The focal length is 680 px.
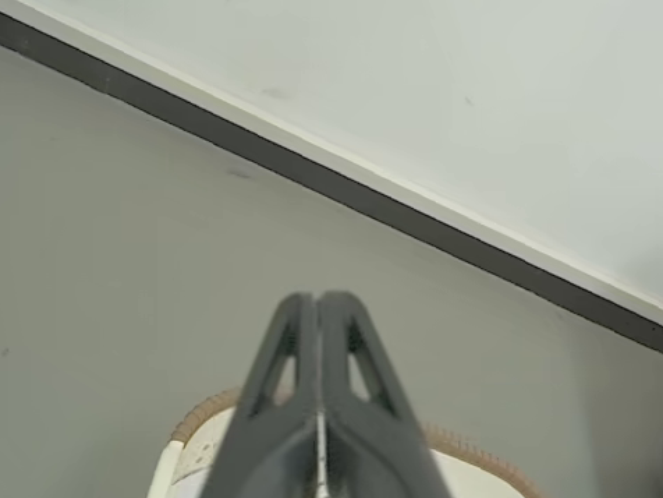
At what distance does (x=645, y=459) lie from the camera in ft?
2.672

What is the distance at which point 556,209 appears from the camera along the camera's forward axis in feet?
2.787

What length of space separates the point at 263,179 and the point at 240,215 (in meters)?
0.081

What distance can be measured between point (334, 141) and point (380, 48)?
13.1 centimetres

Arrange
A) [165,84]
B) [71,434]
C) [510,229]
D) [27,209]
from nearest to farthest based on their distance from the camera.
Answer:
[71,434], [27,209], [165,84], [510,229]

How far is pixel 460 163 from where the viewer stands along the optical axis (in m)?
0.823

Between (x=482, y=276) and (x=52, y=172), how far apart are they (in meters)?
0.550

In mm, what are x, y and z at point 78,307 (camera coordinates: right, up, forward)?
(-229, -53, 602)

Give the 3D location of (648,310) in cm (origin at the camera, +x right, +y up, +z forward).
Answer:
(42.6, -8.3, 92.4)

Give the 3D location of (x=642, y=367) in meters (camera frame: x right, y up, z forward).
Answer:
(0.426, -0.163, 0.938)

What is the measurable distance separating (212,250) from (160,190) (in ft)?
0.313

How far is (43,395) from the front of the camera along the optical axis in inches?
20.99

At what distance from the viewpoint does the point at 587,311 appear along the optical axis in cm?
94.2

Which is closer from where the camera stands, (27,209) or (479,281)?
(27,209)

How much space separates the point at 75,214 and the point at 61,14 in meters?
0.249

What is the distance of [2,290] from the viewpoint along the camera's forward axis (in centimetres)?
57.8

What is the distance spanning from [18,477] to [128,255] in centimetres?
24.6

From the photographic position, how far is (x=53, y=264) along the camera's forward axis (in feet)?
2.034

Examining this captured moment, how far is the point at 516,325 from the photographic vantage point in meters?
0.874

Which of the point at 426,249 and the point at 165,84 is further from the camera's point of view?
the point at 426,249

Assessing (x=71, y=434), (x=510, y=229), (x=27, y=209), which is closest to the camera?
(x=71, y=434)

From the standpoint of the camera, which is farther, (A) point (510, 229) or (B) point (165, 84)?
(A) point (510, 229)

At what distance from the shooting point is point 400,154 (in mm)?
823
